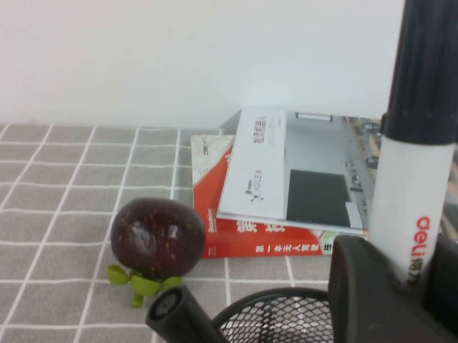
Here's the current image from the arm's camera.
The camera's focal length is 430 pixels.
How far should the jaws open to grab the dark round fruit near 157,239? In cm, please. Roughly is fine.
The true width of the dark round fruit near 157,239 is 6 centimeters.

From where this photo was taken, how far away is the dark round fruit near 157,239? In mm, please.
The dark round fruit near 157,239 is at a depth of 294 millimeters.

